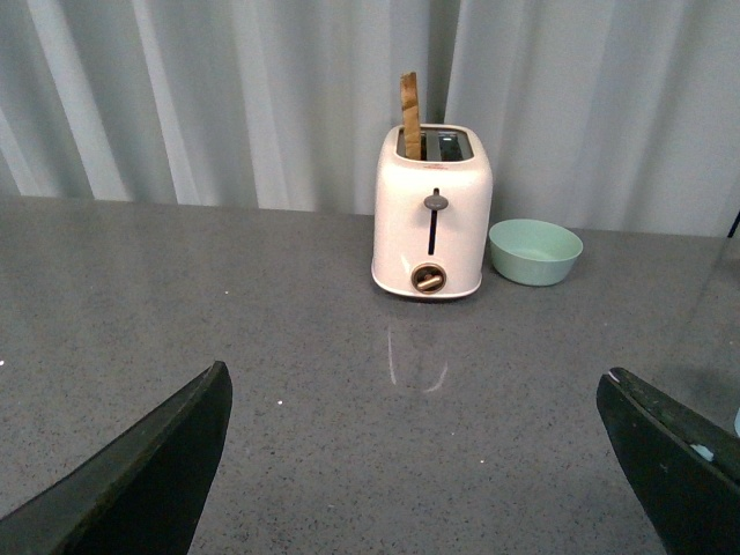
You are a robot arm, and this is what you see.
is the surface at column 286, row 414 nearer to camera compared to the surface at column 582, row 340
1) No 2) Yes
Answer:
2) Yes
distance camera the surface at column 465, row 356
1) 216 millimeters 2) 321 millimeters 3) 477 millimeters
Answer:
3) 477 millimeters
Judging from the image, how far is the surface at column 303, row 415 from the surface at column 286, row 414?
Answer:
16 millimeters
How far from the camera would you say the surface at column 512, row 137 is?
1) 691 millimeters 2) 319 millimeters 3) 147 millimeters
Answer:
1) 691 millimeters
For the surface at column 486, row 56 and the surface at column 648, row 406, whose distance to the camera is larger?
1) the surface at column 648, row 406 2) the surface at column 486, row 56
Answer:
2) the surface at column 486, row 56
Where along the depth axis is the surface at column 303, row 415, counting from the camera?
1) 889 millimeters 2) 407 millimeters
Answer:
2) 407 millimeters
